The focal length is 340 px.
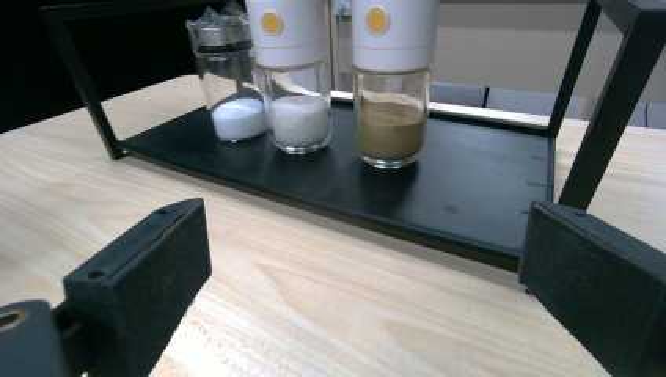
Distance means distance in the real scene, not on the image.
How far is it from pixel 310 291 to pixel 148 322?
13.6 centimetres

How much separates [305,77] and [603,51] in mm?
1459

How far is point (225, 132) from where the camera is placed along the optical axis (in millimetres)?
341

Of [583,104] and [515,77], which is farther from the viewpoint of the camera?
[583,104]

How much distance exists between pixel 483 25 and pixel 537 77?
0.31 meters

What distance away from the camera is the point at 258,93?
33.7cm

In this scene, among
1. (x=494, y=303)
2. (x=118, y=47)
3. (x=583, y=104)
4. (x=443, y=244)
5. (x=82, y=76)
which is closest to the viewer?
(x=494, y=303)

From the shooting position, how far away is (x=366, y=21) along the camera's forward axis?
0.22m

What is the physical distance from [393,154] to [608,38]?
1.42 metres

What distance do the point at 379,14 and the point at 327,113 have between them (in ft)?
0.34

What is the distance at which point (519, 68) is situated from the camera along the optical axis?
1.40m

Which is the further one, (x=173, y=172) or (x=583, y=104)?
(x=583, y=104)

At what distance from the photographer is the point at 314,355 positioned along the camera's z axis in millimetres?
164

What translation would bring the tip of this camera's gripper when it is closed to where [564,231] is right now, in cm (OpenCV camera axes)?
(4.5, 0.1, -3.4)

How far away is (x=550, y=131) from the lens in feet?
1.05

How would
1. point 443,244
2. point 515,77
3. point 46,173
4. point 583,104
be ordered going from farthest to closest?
1. point 583,104
2. point 515,77
3. point 46,173
4. point 443,244

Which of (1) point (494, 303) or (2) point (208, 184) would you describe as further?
(2) point (208, 184)

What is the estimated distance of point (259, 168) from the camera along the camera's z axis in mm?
299

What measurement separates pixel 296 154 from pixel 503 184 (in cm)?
17.7

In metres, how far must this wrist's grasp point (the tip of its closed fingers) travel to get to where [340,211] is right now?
0.12

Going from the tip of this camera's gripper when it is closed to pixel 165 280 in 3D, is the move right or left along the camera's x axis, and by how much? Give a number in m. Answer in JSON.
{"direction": "left", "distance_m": 0.045}

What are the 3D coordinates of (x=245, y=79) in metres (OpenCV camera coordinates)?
(-0.081, -0.104, 0.320)

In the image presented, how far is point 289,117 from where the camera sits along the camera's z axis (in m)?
0.29

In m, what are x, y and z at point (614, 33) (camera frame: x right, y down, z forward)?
(0.998, -0.551, 1.194)

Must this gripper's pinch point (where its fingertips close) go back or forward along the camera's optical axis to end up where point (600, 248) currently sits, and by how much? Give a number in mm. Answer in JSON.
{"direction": "back", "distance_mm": 43}

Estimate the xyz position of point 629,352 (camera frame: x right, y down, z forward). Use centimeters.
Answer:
(5.7, 3.1, 6.5)

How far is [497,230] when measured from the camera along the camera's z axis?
0.22m
